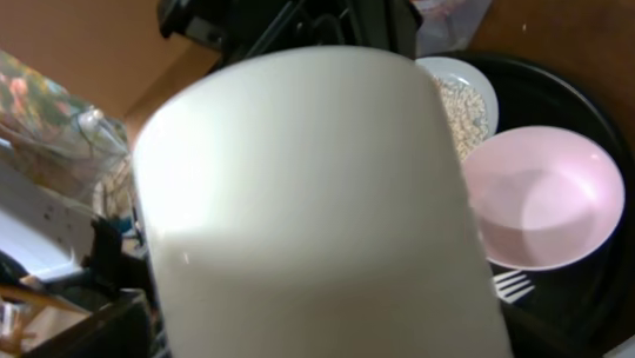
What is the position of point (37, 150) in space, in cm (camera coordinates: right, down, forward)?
(-198.3, -20.3, 264.0)

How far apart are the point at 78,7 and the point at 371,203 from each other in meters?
0.94

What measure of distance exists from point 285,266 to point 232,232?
0.01 m

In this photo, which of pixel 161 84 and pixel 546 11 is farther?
pixel 161 84

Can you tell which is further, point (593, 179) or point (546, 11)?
point (546, 11)

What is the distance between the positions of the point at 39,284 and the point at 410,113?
1.543 ft

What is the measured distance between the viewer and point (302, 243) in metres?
0.06

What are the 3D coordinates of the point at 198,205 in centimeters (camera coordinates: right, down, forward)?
(-2.1, 0.5, 6.6)

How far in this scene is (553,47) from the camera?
398 mm

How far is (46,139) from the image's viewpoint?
2.65m

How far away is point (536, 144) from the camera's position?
32.1 centimetres

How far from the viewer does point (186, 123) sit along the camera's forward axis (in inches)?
2.69

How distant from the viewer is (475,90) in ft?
1.35

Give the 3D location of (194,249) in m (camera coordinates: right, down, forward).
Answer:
(-0.021, 0.012, 0.065)

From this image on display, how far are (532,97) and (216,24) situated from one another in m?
0.35

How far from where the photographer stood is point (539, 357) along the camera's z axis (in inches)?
2.79

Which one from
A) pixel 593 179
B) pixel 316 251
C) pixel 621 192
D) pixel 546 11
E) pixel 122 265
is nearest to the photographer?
pixel 316 251

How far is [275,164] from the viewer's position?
0.06 m

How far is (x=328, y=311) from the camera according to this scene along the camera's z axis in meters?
0.06

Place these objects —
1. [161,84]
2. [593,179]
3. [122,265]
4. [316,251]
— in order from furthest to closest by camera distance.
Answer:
1. [161,84]
2. [122,265]
3. [593,179]
4. [316,251]

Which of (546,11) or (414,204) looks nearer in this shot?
(414,204)
